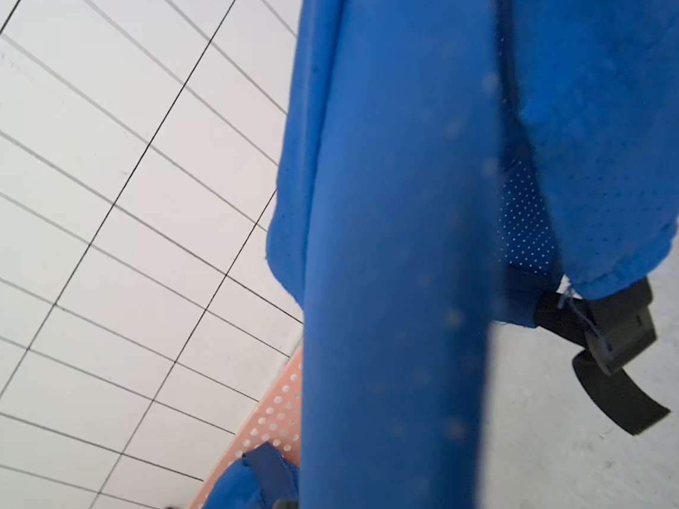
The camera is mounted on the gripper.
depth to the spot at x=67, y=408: 402 millimetres
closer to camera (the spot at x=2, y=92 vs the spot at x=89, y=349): the spot at x=2, y=92
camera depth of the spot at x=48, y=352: 387 millimetres
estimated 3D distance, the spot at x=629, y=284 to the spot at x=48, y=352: 481 millimetres
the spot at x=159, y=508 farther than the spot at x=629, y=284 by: 359 millimetres
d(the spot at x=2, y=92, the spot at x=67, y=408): 308 millimetres
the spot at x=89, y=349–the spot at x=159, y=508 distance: 225 millimetres
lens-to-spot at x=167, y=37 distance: 428 millimetres
